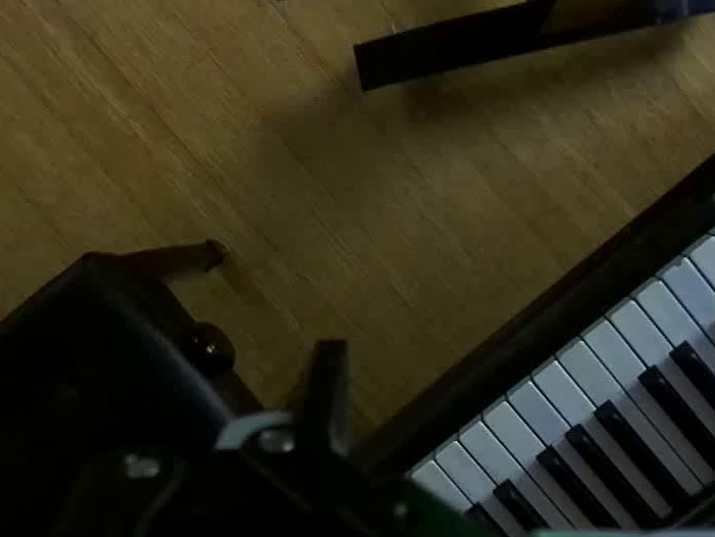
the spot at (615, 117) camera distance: 1.295 metres
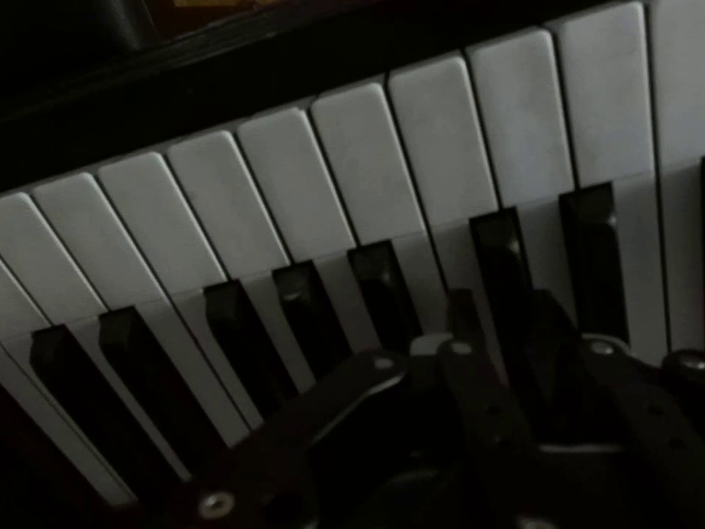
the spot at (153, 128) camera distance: 0.182 metres
